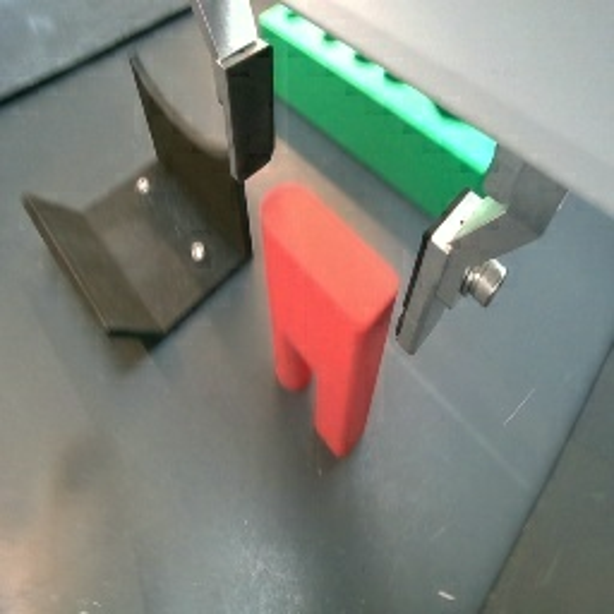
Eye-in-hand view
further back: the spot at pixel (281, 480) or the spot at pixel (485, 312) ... The spot at pixel (485, 312).
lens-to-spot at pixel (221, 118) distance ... 35.9 cm.
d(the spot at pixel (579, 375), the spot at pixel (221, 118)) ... 32.6 cm.
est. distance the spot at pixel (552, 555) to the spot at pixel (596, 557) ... 1.6 cm.
